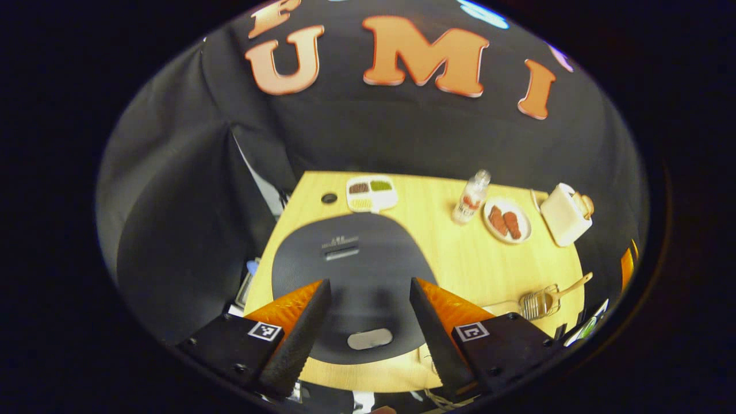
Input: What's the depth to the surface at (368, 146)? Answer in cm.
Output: 62.2
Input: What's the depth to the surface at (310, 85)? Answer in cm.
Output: 43.5
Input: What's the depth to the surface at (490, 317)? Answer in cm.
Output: 6.8
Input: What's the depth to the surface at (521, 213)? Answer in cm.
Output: 51.3
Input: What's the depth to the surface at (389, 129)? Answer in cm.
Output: 54.9
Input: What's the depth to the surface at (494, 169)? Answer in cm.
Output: 56.7
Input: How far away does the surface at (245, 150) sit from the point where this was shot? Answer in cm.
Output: 73.0
